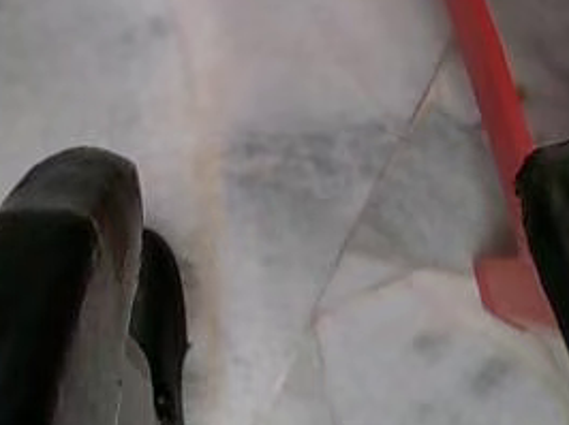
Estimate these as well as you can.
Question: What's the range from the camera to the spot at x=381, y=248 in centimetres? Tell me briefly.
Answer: About 63.9 cm.

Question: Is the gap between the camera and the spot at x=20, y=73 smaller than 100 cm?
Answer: yes

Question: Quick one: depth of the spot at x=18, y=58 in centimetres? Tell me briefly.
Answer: About 61.2 cm.

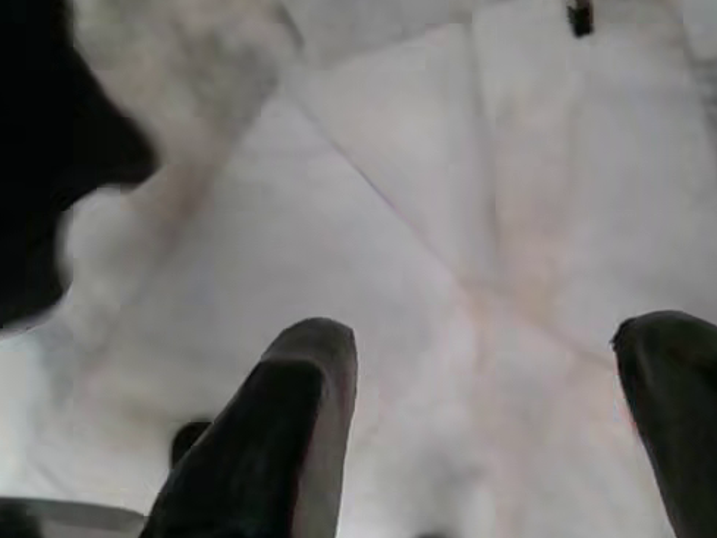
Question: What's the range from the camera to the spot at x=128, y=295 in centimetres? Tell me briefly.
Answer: About 73.9 cm.

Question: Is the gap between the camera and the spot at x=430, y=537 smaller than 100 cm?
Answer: yes

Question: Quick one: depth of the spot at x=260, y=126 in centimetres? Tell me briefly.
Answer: About 74.5 cm.

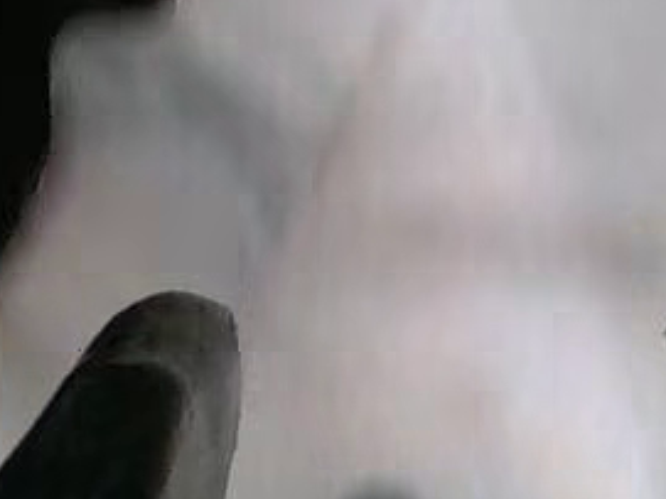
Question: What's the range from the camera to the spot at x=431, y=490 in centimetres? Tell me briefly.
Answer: About 64.6 cm.

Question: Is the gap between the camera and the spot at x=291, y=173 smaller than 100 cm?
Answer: yes

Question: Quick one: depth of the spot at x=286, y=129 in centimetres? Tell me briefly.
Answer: About 67.5 cm.

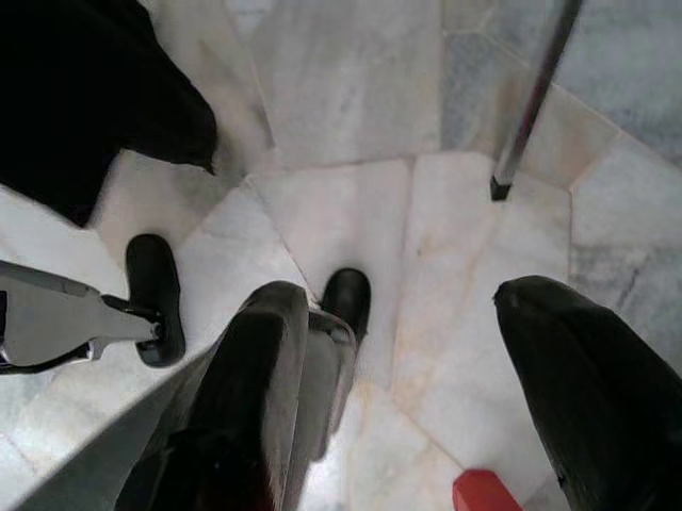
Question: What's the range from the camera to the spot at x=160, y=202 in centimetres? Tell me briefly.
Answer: About 63.6 cm.

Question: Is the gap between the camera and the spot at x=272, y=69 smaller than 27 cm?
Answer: no

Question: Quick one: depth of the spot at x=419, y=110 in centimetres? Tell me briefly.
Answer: About 62.6 cm.

